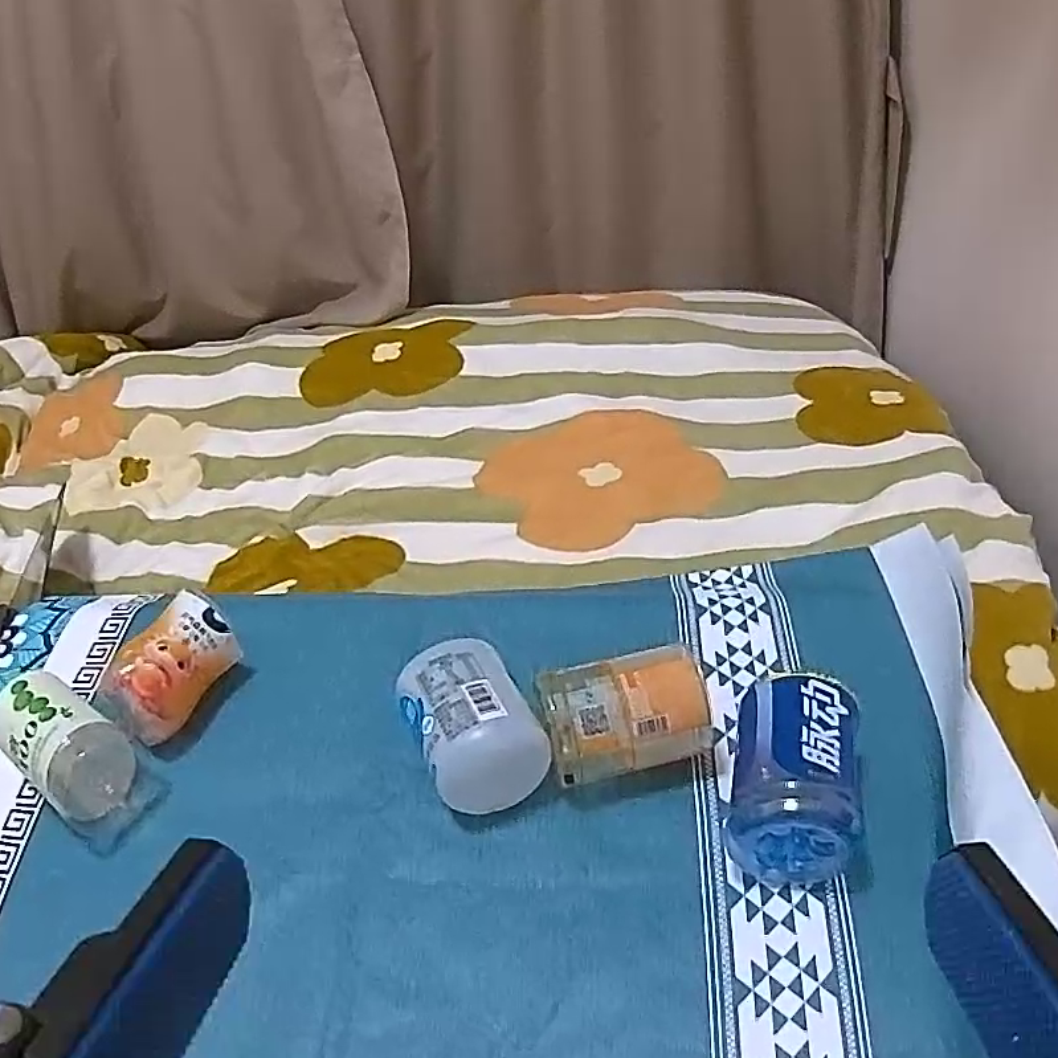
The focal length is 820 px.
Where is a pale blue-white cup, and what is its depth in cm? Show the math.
Position in the image: (469, 726)
Edges: (439, 641), (511, 808)
Size in the image = √((511 - 439)² + (808 - 641)²) = 182 px
Real size ≈ 9.2 cm
Distance = focal length · real size / size in the image = 820 · 9.2 / 182 = 41.5 cm
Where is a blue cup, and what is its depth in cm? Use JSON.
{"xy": [793, 779], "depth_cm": 34.4}
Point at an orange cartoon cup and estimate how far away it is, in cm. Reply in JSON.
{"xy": [175, 666], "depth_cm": 43.5}
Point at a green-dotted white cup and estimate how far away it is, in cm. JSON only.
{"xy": [62, 746], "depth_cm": 37.3}
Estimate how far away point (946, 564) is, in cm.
48.7
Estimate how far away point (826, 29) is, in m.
1.125
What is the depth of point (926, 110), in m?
1.079
